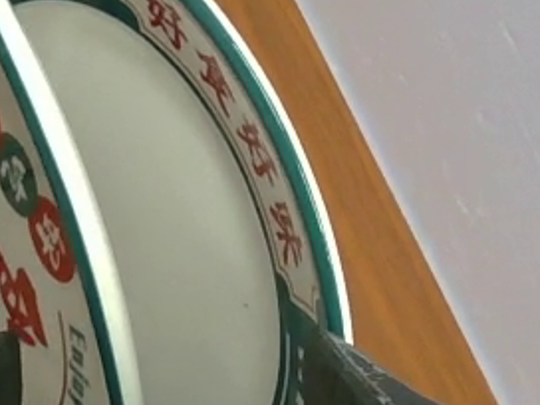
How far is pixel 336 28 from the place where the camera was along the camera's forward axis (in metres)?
0.47

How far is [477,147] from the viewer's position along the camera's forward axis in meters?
0.44

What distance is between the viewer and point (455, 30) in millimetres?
422

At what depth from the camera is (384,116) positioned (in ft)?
1.53

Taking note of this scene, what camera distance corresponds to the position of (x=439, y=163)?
17.92 inches

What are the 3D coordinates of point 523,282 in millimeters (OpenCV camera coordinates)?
(138, 45, 448)

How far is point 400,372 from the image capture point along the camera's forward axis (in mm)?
438

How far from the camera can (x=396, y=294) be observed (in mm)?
453

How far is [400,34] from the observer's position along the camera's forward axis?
1.453 ft

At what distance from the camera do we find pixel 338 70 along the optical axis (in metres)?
0.47

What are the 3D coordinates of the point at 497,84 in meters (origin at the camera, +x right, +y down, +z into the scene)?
(0.114, -0.059, 0.419)
